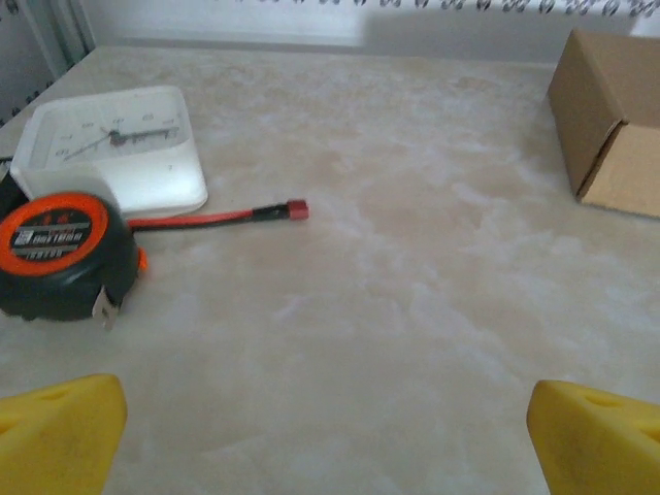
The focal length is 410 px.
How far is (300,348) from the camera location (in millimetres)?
173

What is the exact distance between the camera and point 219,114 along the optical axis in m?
0.312

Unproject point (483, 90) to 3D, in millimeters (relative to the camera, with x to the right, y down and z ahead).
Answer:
(139, -139, 349)

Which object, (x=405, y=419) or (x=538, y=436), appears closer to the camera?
(x=538, y=436)

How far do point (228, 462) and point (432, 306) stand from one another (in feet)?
0.355

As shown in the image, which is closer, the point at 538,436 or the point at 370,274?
the point at 538,436

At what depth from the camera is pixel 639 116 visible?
0.700 feet

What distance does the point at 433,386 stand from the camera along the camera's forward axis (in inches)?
6.37

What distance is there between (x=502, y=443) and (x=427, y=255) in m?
0.095

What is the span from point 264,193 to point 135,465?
0.509 ft

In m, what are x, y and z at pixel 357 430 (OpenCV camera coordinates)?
(0.013, 0.066, 0.149)

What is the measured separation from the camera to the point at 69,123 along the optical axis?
22.9cm

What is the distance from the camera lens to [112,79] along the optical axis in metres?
0.353

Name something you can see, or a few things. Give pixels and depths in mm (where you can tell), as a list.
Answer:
- red-tipped cable [222,216]
- orange-and-black tape measure [62,258]: 158 mm
- white square clock [111,146]: 218 mm

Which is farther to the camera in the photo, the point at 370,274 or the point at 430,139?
the point at 430,139

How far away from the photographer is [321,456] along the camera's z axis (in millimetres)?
143

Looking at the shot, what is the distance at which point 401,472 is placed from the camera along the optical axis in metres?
0.140

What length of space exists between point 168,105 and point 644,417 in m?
0.259
